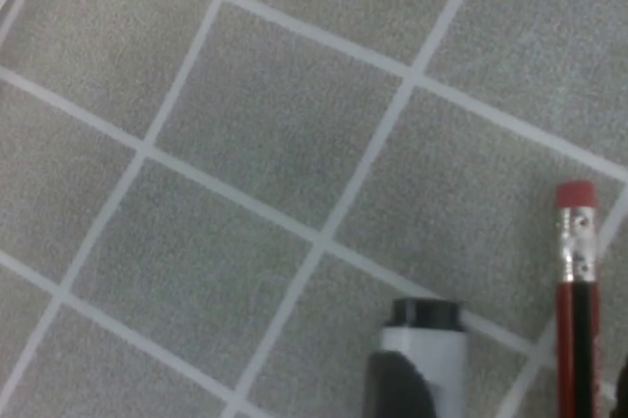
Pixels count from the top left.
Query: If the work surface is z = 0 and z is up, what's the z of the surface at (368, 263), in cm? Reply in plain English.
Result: Measured up from the work surface, the surface at (368, 263) is at 0.0 cm.
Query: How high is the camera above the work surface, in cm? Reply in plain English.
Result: The lens's height over the work surface is 15.5 cm.
